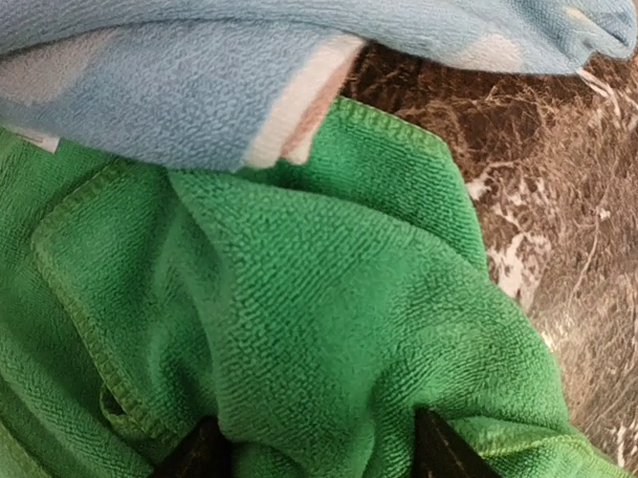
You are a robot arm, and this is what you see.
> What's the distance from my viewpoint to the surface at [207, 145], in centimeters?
7.0 cm.
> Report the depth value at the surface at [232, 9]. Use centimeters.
6.4 cm.
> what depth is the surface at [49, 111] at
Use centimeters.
6.4 cm.
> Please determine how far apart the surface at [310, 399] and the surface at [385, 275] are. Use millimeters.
32 mm.
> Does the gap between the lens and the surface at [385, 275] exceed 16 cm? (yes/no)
No.
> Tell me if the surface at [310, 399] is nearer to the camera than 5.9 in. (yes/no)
Yes.
